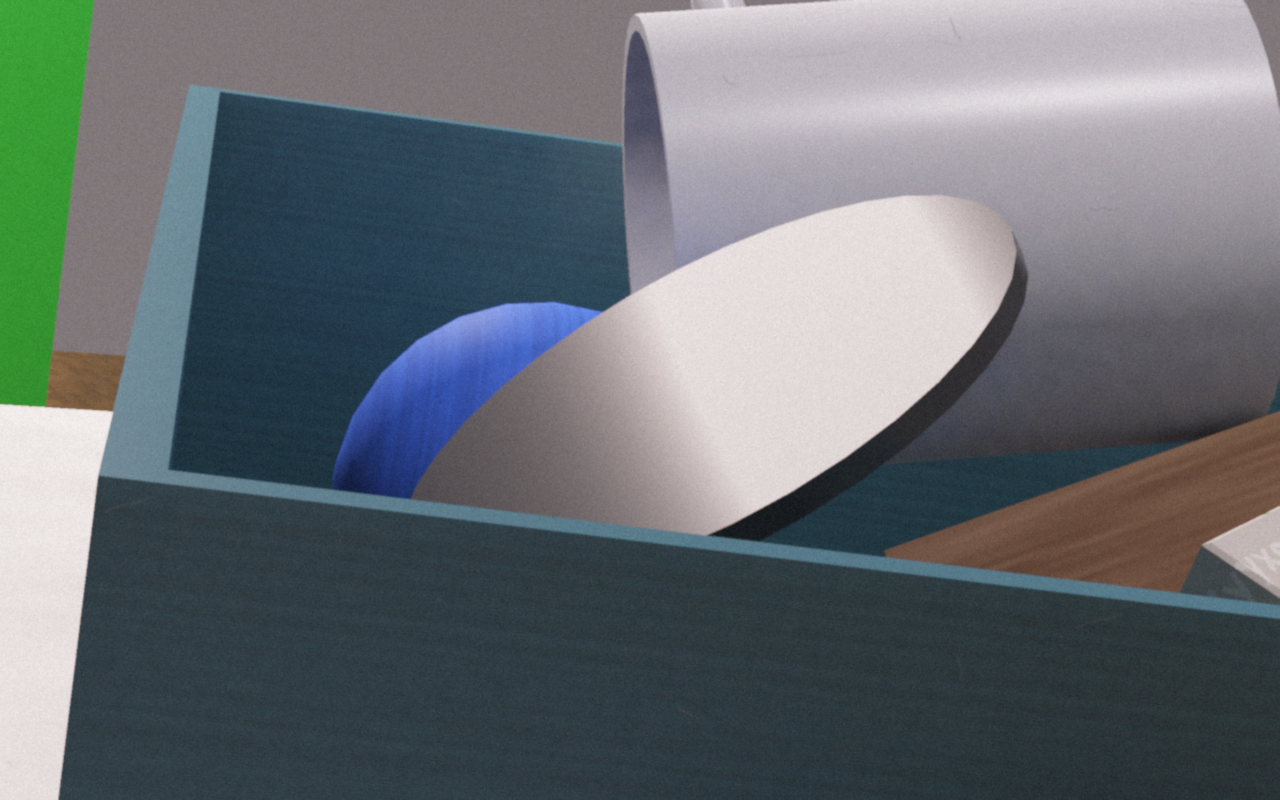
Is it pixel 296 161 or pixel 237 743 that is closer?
pixel 237 743

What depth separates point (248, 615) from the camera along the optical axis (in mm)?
319

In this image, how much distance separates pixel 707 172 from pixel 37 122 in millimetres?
2126

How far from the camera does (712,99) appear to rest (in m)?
0.60

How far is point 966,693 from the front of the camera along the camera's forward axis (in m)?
0.33

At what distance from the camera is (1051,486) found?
2.412ft

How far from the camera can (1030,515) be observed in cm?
62.6

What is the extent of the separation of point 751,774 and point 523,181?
1.292ft

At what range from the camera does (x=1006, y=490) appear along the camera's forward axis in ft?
2.41

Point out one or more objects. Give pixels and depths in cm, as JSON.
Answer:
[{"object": "coaster", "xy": [750, 376], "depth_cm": 47.0}]

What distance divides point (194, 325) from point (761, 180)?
165mm

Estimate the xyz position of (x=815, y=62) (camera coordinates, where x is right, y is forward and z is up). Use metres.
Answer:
(0.031, 0.603, 0.060)

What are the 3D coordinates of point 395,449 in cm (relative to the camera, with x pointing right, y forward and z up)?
(-3.8, 52.2, -0.8)

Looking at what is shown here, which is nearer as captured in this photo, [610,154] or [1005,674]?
[1005,674]

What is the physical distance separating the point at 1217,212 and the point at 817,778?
0.29m

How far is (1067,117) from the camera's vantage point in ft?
1.97

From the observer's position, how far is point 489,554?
0.32 meters

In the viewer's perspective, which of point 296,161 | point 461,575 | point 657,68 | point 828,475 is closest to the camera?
point 461,575
